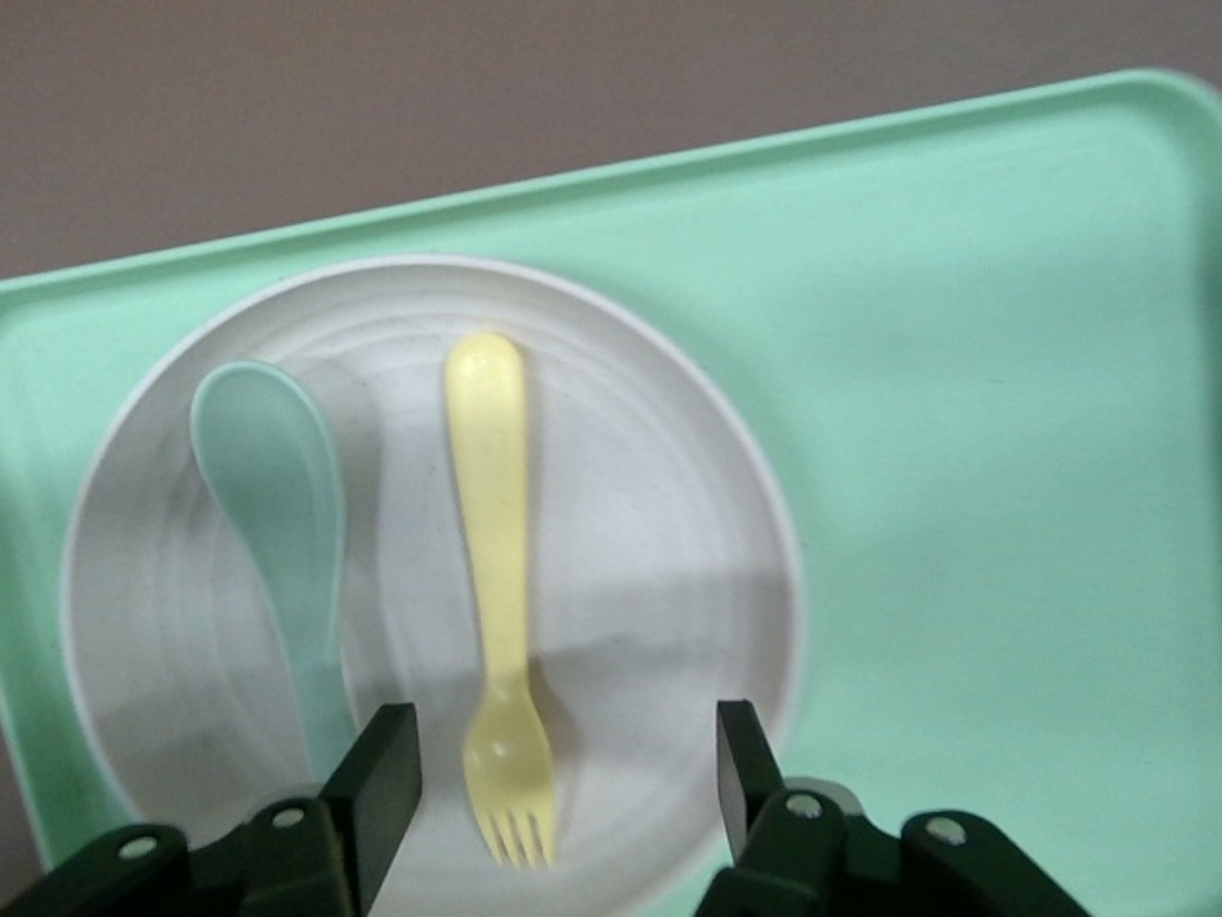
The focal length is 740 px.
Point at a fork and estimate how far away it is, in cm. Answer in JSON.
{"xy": [506, 753], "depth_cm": 21.2}
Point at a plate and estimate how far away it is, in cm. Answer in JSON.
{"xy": [663, 553], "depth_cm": 22.0}
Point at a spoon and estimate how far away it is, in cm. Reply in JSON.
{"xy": [260, 438], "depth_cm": 21.0}
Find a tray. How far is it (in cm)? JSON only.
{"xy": [951, 304], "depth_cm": 21.4}
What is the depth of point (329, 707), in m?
0.220
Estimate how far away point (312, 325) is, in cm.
20.8
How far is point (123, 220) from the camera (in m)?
0.211
